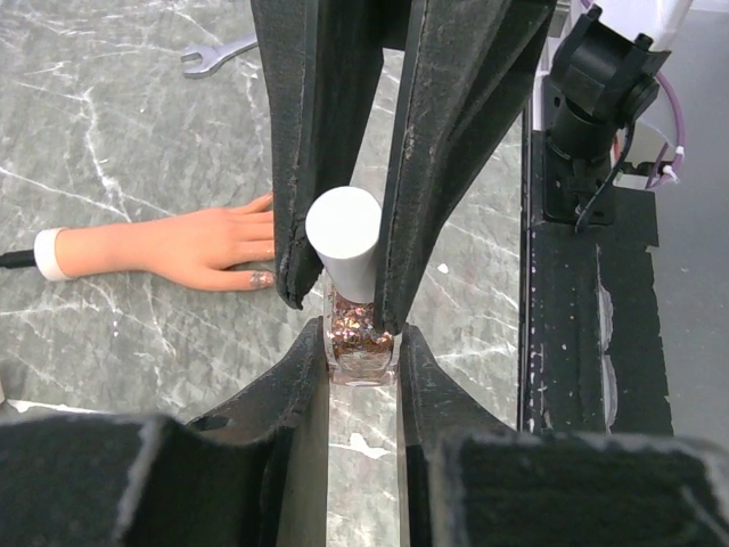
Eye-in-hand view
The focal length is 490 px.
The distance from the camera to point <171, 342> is 449 millimeters.
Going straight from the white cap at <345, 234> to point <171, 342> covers 398 millimeters.
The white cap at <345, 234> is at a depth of 94 millimeters.
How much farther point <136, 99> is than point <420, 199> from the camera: 495 millimeters.
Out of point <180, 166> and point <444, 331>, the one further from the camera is point <180, 166>.
